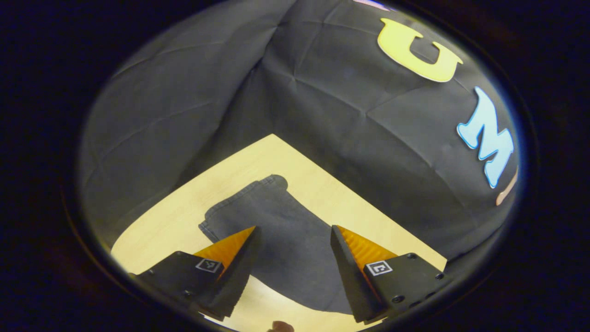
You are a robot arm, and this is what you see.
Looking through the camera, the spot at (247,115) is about 105.0 centimetres away.
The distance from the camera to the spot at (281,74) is 67.2 centimetres.
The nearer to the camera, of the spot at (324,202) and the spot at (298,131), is the spot at (324,202).
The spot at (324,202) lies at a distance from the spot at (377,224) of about 21.8 centimetres.
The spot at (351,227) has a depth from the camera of 38.0 centimetres.
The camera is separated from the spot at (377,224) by 40.9 centimetres.
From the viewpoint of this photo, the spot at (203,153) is 100.8 centimetres away.
